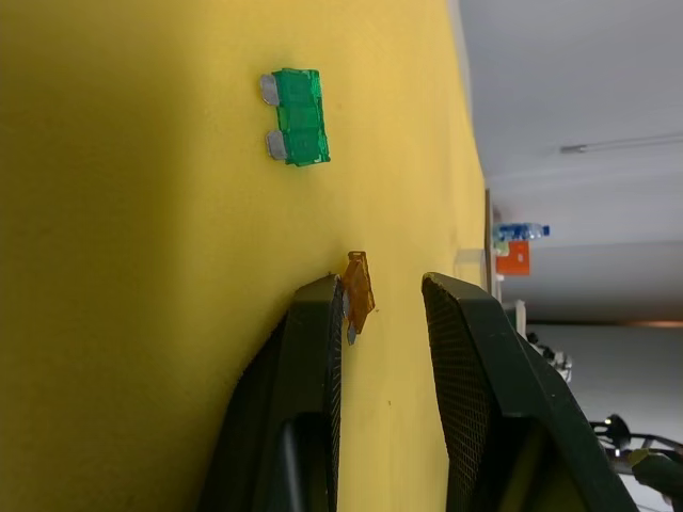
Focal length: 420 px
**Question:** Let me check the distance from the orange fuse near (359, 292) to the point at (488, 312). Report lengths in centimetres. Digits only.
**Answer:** 4.1

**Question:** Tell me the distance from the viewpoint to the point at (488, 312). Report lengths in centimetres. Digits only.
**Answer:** 7.1

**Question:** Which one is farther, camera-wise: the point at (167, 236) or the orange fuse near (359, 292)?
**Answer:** orange fuse near (359, 292)

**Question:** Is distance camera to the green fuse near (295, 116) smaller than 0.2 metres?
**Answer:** yep

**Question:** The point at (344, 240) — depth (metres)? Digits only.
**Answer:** 0.116

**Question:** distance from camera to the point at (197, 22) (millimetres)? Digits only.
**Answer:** 71

